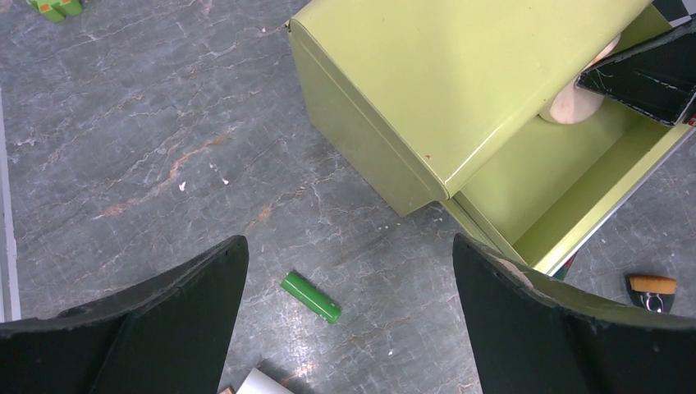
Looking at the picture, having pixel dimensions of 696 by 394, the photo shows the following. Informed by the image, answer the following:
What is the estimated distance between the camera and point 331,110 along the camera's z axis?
0.946 ft

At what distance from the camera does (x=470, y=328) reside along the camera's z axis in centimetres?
12.7

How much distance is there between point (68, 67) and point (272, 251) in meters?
0.319

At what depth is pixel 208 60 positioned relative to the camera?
1.351 ft

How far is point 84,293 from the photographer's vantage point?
373mm

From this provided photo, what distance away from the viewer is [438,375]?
37.1 cm

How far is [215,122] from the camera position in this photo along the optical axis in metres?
0.402

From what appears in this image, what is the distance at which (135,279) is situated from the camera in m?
0.376

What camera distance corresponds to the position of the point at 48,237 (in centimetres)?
37.9

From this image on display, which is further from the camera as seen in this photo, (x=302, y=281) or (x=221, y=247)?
(x=302, y=281)

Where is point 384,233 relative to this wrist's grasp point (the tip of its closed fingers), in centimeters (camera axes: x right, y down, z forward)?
(3.6, 2.0, 24.1)

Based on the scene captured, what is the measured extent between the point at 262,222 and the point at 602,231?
15.00 inches

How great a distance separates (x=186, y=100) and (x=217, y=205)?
12.8 centimetres

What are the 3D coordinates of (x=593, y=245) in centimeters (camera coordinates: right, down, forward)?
(27.0, 5.4, 39.5)

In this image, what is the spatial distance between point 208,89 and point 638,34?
1.418 feet

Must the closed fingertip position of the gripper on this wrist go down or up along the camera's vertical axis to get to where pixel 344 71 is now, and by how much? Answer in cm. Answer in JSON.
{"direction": "up", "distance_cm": 9.3}

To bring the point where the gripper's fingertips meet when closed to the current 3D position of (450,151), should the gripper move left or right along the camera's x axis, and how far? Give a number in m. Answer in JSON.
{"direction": "right", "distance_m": 0.061}

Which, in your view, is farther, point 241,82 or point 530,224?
point 241,82

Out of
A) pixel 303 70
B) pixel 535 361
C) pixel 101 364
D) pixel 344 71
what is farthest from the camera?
pixel 303 70

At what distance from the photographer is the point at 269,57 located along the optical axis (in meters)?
0.414

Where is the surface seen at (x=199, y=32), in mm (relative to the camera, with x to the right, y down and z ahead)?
(-182, -196, 416)

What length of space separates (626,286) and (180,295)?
1.523 feet

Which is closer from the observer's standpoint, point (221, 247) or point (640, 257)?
point (221, 247)

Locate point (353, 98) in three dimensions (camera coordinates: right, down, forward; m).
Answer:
(0.000, -0.063, 0.225)

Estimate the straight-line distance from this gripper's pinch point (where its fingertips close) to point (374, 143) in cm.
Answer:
12.5

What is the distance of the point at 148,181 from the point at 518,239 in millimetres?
386

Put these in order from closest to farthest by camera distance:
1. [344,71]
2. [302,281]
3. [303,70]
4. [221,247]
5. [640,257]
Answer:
[221,247]
[344,71]
[303,70]
[302,281]
[640,257]
